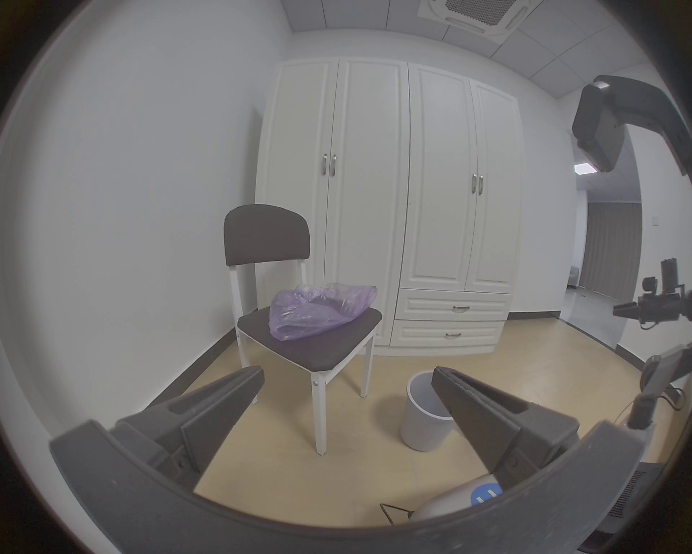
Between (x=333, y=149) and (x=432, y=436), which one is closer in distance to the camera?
(x=432, y=436)

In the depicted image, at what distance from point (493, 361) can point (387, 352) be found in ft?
2.405

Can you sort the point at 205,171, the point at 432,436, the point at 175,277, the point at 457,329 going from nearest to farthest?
1. the point at 432,436
2. the point at 175,277
3. the point at 205,171
4. the point at 457,329

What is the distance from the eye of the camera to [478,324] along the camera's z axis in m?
1.007

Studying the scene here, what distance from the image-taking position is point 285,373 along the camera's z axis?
2.934ft

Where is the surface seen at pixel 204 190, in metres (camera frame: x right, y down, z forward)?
(-0.708, -0.434, 0.742)

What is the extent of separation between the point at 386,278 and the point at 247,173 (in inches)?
45.06

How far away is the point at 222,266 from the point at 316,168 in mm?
765

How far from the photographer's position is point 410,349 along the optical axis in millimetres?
1071

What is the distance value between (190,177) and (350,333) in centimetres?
96.3

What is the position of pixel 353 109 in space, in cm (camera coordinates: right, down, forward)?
(4.2, -87.1, 76.4)

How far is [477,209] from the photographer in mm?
852

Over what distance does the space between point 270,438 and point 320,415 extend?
0.318 m

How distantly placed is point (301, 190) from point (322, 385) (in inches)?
33.80

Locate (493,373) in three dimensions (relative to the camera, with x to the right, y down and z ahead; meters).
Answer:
(0.887, 0.577, 0.860)

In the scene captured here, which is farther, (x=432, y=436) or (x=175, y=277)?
(x=175, y=277)

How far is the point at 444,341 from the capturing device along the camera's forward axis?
1.045 meters

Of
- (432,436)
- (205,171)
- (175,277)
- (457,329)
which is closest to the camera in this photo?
(432,436)

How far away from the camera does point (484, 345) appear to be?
104.6 cm

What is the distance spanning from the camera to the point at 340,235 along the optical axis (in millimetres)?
927

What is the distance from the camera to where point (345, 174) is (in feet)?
2.794

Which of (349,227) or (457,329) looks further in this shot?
(457,329)

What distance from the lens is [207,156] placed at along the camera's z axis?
70.5cm
